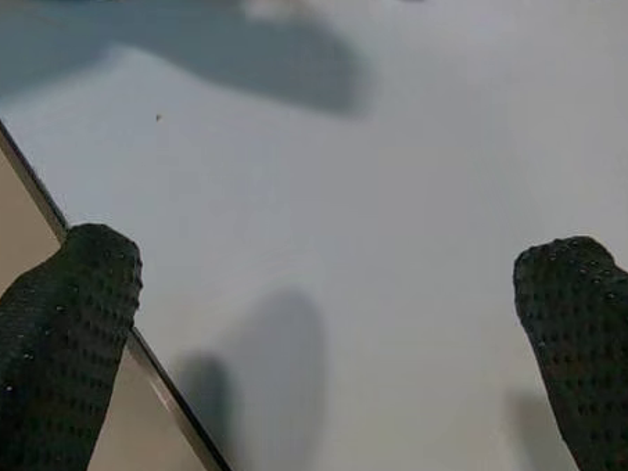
What's the depth to the spot at pixel (390, 327)? A rough figure will do.
Answer:
From the viewpoint of this photo, the spot at pixel (390, 327) is 15 cm away.
Depth of the spot at pixel (268, 363) from the viewer? A rough figure will do.
Answer:
Looking through the camera, the spot at pixel (268, 363) is about 13 cm away.
Of the spot at pixel (90, 398) and the spot at pixel (70, 13), which sits deeper in the scene?
Answer:
Looking at the spot at pixel (90, 398) and the spot at pixel (70, 13), the one further back is the spot at pixel (70, 13).
Distance of the spot at pixel (208, 214) from the lens? A rough figure will do.
Answer:
The spot at pixel (208, 214) sits 15 cm from the camera.
